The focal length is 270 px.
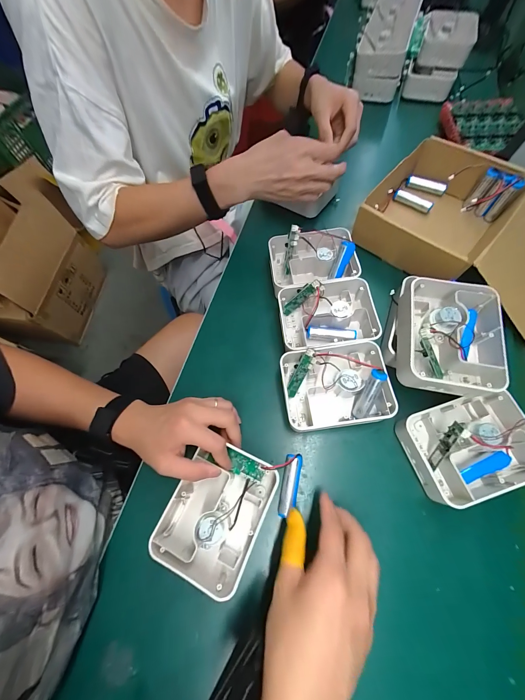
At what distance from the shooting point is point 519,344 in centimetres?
37.7

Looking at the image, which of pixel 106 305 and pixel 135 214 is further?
pixel 106 305

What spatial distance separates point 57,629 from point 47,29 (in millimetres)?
574

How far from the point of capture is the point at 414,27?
0.542m

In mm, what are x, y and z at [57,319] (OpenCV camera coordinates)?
(-773, -113, 1009)

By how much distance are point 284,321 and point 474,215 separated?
38.4cm

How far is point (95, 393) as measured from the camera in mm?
338

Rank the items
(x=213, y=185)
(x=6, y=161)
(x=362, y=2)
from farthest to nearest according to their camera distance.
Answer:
(x=6, y=161)
(x=362, y=2)
(x=213, y=185)

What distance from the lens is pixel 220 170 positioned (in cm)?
36.5

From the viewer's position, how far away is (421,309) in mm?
338

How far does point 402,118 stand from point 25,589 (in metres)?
0.971

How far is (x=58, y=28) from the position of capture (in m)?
0.283

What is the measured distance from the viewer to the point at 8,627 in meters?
0.184

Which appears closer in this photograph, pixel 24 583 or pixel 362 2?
pixel 24 583

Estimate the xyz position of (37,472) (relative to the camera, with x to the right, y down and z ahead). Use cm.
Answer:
(-21.2, 11.5, 25.1)

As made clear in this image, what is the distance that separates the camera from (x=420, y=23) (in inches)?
21.55

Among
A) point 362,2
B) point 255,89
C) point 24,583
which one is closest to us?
point 24,583

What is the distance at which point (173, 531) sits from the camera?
0.303 m

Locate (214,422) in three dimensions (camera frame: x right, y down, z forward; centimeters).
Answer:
(-5.5, 8.3, 30.7)

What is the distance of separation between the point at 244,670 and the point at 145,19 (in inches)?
27.43

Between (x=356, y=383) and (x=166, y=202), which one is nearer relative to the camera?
(x=356, y=383)

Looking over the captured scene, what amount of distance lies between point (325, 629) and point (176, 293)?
640mm

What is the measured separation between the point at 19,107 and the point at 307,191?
5.389 feet
